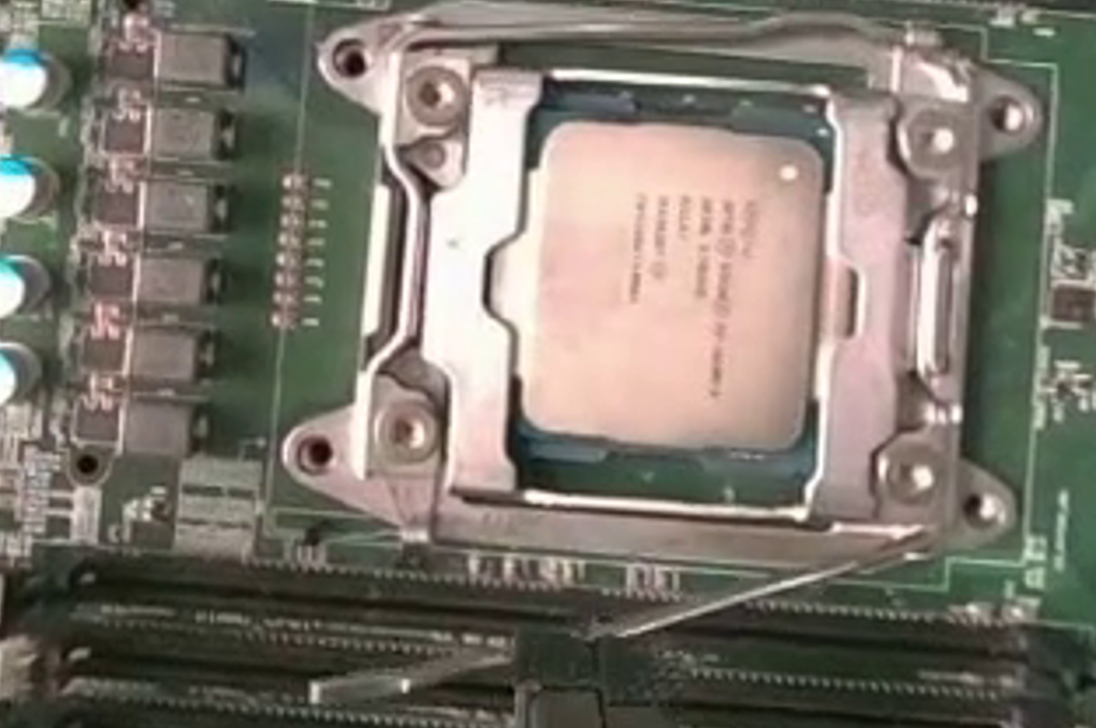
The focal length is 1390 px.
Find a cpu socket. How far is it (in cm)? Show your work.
Position in the image: (674, 250)
Edges: (367, 262), (968, 303)
Span in pixels = √((968 - 367)² + (303 - 262)²) = 602 px
True span ≈ 8.4 cm
Depth = focal length · true span / span in pixels = 1390 · 8.4 / 602 = 19.4 cm
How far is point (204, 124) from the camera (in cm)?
19.2
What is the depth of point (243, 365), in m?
0.197
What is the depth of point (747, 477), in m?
0.195
